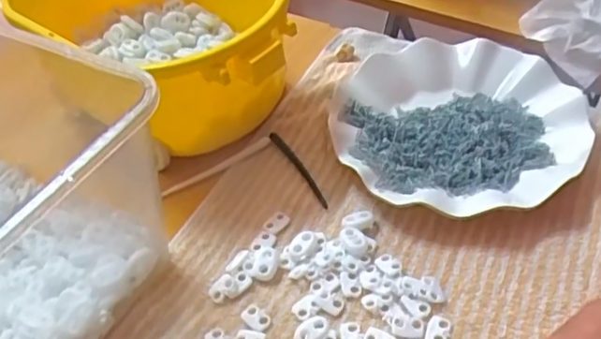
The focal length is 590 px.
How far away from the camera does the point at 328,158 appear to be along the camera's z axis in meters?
0.443

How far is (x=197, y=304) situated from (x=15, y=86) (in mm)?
247

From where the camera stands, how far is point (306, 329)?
0.344 metres

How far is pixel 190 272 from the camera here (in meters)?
0.384

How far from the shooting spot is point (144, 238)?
37.3cm

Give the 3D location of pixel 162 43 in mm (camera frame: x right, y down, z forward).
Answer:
(-120, -109, 509)

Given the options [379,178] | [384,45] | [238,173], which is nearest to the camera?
[379,178]

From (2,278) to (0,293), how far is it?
0.71 inches

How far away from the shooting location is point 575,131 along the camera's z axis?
42.0cm

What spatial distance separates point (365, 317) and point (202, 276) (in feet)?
0.357

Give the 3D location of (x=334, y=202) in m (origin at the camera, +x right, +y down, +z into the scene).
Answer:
(0.024, 0.024, 0.415)

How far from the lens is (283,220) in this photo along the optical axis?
1.333 ft

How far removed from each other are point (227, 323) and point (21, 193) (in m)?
0.185

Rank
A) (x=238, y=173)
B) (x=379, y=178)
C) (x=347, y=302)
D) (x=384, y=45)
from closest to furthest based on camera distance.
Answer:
(x=347, y=302) < (x=379, y=178) < (x=238, y=173) < (x=384, y=45)

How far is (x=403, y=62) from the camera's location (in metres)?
0.495

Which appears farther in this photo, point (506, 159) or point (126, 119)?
point (506, 159)

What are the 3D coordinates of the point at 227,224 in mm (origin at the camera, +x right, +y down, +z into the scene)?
(-51, 38, 412)

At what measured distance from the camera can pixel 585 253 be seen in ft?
1.208

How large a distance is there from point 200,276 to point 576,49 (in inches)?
14.93

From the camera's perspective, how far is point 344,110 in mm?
448

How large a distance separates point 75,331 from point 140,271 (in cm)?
5.1

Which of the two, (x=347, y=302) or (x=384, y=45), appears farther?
(x=384, y=45)

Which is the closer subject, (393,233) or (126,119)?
(126,119)
